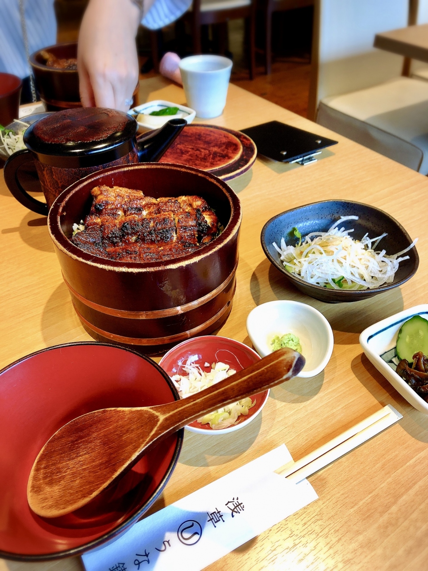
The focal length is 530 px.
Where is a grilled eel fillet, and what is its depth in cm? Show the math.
Location: (144, 225)
Endpoints: (72, 237), (218, 225)
Span in the image = √((218 − 72)² + (237 − 225)²) = 146 px
Physical span ≈ 11.0 cm
Distance from the camera = focal length × physical span ÷ span in the image = 530 × 11.0 ÷ 146 = 39.9 cm
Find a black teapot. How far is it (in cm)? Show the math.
Location: (82, 148)
Endpoints: (3, 172), (183, 119)
Span in the image = √((183 − 3)² + (172 − 119)²) = 188 px
Physical span ≈ 15.8 cm
Distance from the camera = focal length × physical span ÷ span in the image = 530 × 15.8 ÷ 188 = 44.5 cm
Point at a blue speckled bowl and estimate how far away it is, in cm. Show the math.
Location: (322, 224)
Endpoints: (262, 231), (417, 253)
Span in the image = √((417 − 262)² + (253 − 231)²) = 157 px
Physical span ≈ 14.3 cm
Distance from the camera = focal length × physical span ÷ span in the image = 530 × 14.3 ÷ 157 = 48.3 cm
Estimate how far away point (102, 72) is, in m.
0.571
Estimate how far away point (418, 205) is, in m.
0.555
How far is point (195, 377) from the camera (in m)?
0.381
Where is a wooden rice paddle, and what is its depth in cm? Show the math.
Location: (134, 436)
Endpoints: (27, 490), (299, 353)
Span in the image = √((299 − 27)² + (490 − 353)²) = 305 px
Physical span ≈ 17.7 cm
Distance from the camera = focal length × physical span ÷ span in the image = 530 × 17.7 ÷ 305 = 30.8 cm
